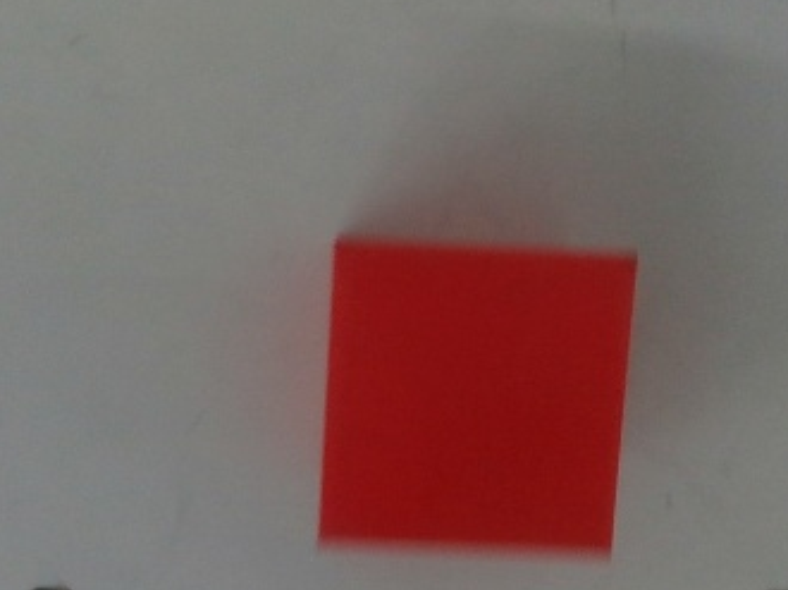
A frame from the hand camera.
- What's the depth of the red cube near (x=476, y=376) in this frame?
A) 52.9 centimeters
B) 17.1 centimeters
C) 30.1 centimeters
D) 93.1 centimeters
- B
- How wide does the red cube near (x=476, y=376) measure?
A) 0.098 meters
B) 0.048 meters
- B
